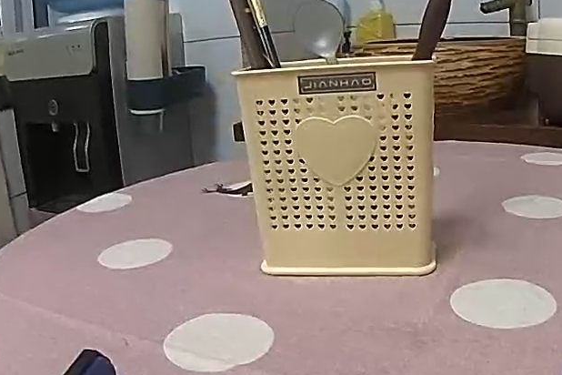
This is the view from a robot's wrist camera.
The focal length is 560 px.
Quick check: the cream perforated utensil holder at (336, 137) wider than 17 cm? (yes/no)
No.
